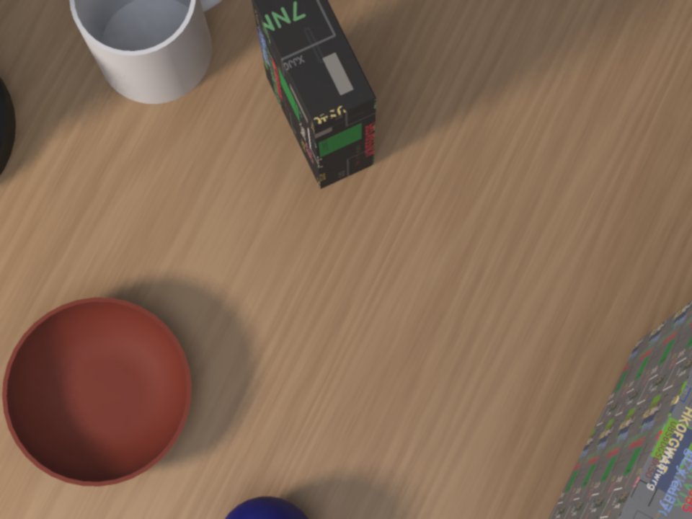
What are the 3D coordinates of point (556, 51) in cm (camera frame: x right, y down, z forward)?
(15.1, -14.9, 107.6)

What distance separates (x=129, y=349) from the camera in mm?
1033

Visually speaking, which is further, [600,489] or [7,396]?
[7,396]

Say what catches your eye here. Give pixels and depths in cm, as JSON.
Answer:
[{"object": "bowl", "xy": [96, 391], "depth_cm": 102.8}]

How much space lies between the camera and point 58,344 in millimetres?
1026

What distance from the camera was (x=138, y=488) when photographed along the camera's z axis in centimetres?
101.9

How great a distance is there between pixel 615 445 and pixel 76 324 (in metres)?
0.381

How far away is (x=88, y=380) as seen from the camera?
40.54 inches

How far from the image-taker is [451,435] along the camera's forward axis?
1.024m

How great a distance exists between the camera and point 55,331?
1.021m

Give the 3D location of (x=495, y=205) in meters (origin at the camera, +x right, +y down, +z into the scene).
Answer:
(0.105, -0.038, 1.055)

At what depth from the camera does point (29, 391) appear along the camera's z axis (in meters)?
1.017

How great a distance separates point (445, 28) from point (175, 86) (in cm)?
19.9

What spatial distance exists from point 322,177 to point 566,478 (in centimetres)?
26.4

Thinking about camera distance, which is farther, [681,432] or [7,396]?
[7,396]

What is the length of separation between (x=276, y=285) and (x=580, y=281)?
212mm

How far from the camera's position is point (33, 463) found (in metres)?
0.987

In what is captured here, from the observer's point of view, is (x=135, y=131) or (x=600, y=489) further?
(x=135, y=131)
